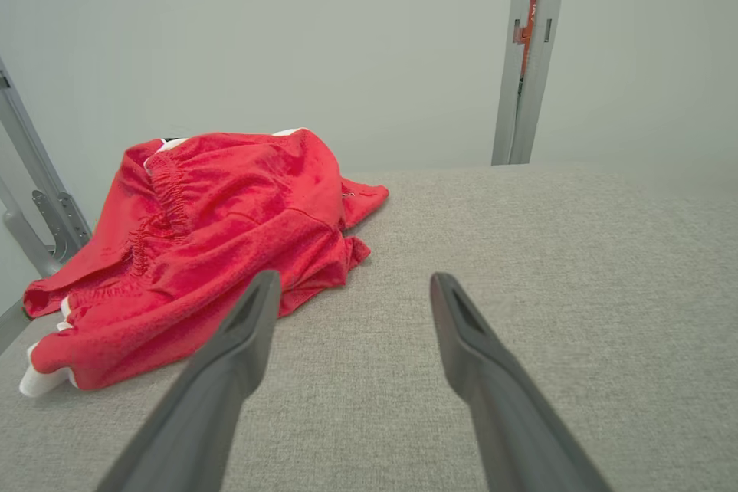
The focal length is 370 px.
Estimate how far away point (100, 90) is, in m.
0.74
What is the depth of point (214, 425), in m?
0.07
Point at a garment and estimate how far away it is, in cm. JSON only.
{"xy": [211, 237], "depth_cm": 23.9}
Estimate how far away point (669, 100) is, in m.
0.64
